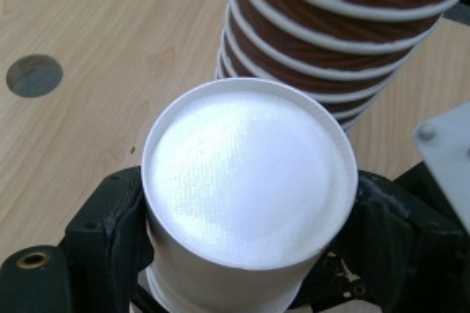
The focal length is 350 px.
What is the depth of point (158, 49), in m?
0.339
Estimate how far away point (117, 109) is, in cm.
31.0
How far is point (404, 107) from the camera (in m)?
0.332
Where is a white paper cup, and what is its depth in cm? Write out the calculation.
Position in the image: (252, 169)
Opposite edges: (148, 205), (350, 205)
Size in the image = 350 − 148 = 202 px
Real size ≈ 4.9 cm
Distance = focal length × real size / size in the image = 350 × 4.9 / 202 = 8.5 cm
